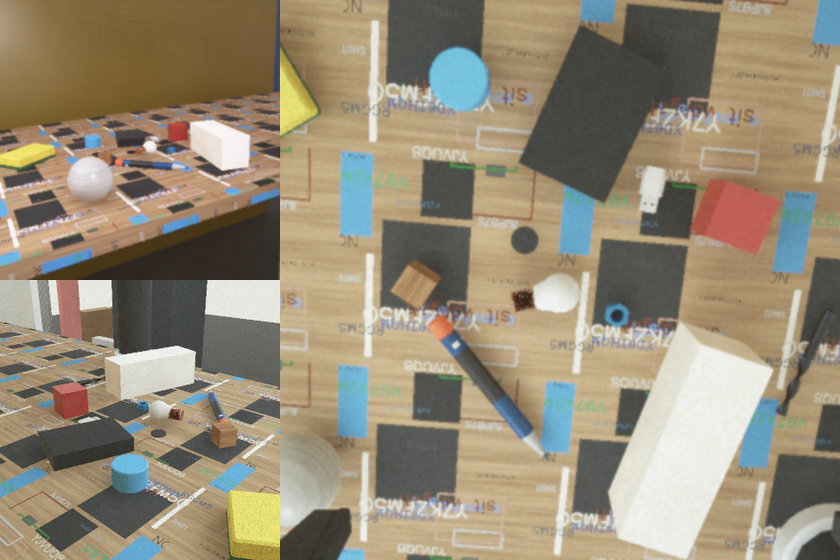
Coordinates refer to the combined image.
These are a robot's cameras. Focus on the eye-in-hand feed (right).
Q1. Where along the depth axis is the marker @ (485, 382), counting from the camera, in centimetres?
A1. The camera sees the marker @ (485, 382) at a depth of 43.4 cm.

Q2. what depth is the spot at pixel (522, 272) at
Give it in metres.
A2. From the lens, the spot at pixel (522, 272) is about 0.432 m away.

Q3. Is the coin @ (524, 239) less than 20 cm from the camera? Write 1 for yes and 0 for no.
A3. 0

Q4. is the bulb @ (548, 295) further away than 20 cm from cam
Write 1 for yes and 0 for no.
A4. 1

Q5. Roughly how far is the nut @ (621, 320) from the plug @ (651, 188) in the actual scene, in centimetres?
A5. As the crow flies, the nut @ (621, 320) to the plug @ (651, 188) is 10.0 cm.

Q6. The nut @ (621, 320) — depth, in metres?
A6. The camera sees the nut @ (621, 320) at a depth of 0.436 m.

